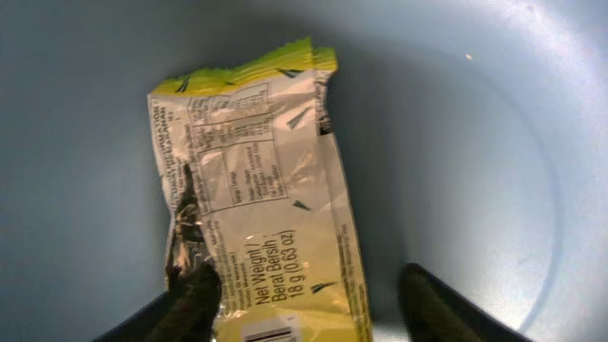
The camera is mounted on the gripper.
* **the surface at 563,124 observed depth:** 85mm.
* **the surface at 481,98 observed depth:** 89mm.
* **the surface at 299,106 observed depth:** 77mm.
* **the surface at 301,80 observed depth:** 77mm.
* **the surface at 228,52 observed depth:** 94mm.
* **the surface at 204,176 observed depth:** 80mm.
